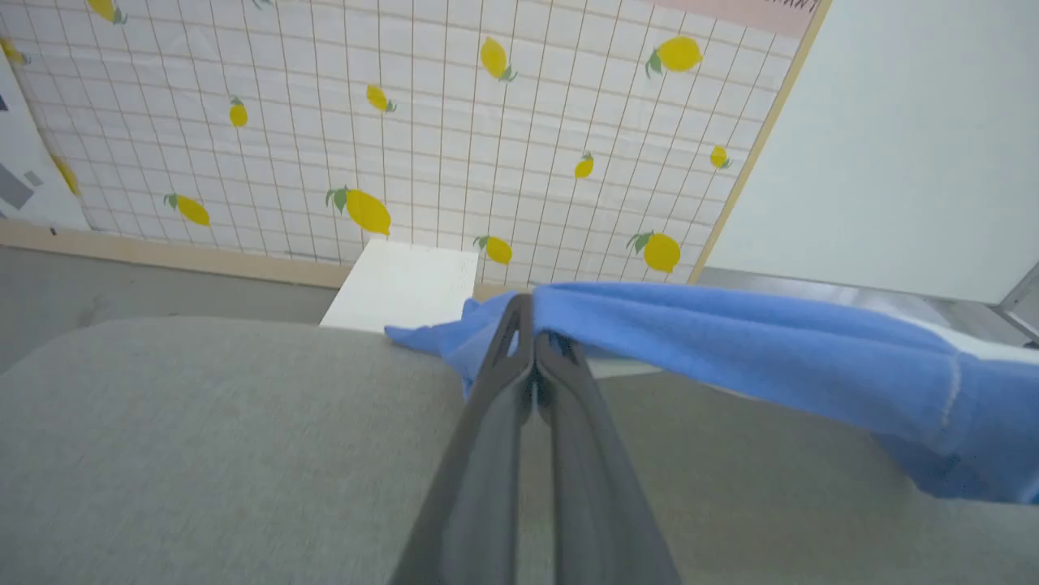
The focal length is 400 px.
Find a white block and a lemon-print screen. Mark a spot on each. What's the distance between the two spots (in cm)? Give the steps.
White block: at (402, 284), depth ≈ 71.7 cm
Lemon-print screen: at (406, 123), depth ≈ 67.2 cm
Gap across the image ≈ 27.4 cm
Depth gap = 71.7 - 67.2 = 4.5 cm
Distance = √(gap across the image² + depth gap²) = √(27.4² + 4.5²) = 27.8 cm
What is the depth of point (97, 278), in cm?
80.9
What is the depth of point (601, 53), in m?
0.61
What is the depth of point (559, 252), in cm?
82.5
